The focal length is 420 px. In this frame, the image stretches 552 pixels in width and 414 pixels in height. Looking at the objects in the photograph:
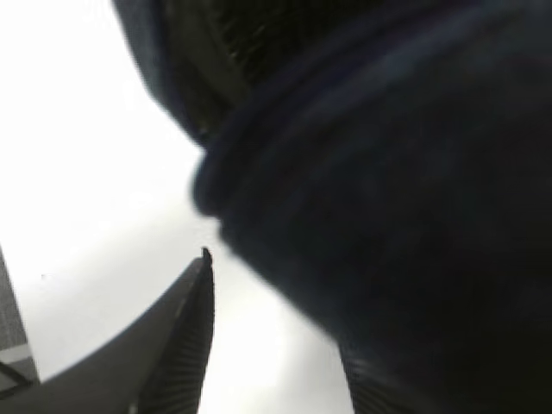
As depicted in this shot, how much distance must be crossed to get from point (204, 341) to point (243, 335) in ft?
0.280

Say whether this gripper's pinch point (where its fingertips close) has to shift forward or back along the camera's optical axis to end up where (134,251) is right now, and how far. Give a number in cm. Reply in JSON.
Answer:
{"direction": "forward", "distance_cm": 9.3}

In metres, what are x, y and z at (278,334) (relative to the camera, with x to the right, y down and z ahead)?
(0.000, 0.061, 0.182)

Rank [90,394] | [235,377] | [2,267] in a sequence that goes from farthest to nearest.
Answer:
1. [2,267]
2. [235,377]
3. [90,394]

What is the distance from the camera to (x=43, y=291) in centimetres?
21.8

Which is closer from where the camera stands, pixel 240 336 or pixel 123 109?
pixel 240 336

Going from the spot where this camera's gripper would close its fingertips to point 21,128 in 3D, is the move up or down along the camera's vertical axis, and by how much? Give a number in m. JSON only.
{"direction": "up", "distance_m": 0.064}

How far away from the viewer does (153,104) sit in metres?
0.249

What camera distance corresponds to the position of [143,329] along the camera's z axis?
80 mm

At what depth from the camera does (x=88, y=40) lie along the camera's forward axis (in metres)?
0.284

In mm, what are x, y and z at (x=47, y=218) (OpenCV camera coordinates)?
(-127, 15, 236)

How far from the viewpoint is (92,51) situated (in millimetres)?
279

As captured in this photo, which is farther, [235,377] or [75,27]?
[75,27]

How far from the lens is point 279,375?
0.175 m

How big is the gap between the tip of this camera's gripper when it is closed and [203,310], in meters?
0.026

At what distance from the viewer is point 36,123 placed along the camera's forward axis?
0.266 m

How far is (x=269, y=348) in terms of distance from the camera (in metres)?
0.181

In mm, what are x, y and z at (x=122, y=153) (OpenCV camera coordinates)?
(-88, -22, 241)

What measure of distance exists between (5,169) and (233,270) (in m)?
0.163

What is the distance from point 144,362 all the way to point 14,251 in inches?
8.02

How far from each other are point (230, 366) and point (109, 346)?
117mm

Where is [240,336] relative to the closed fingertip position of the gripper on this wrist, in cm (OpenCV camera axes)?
(-1.5, 3.8, 6.4)

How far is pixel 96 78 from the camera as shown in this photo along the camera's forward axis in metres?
0.268

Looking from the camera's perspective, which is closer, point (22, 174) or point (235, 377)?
point (235, 377)

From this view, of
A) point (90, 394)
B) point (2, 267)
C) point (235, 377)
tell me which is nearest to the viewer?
point (90, 394)

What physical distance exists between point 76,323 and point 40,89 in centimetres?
15.8

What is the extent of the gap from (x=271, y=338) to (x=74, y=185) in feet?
0.466
